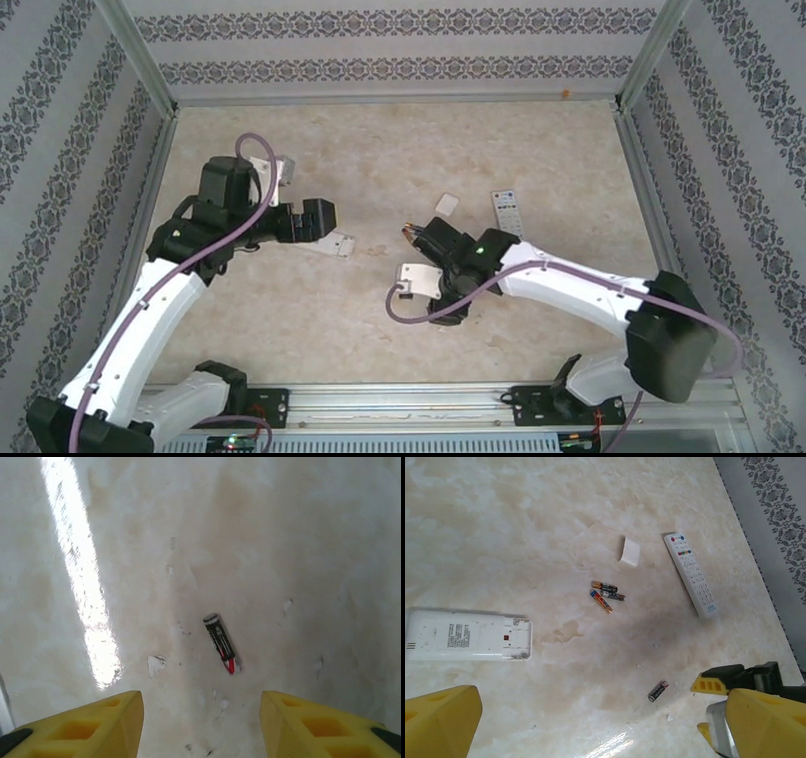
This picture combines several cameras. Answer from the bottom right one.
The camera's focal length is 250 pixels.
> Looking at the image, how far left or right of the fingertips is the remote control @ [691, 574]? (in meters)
right: 0.174
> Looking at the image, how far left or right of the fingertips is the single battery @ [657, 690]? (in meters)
right: 0.086
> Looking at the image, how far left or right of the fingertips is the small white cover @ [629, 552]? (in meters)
right: 0.046
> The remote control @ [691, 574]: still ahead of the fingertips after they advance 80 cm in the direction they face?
no
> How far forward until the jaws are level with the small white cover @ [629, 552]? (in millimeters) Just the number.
366
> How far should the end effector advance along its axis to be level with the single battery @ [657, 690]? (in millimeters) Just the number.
225
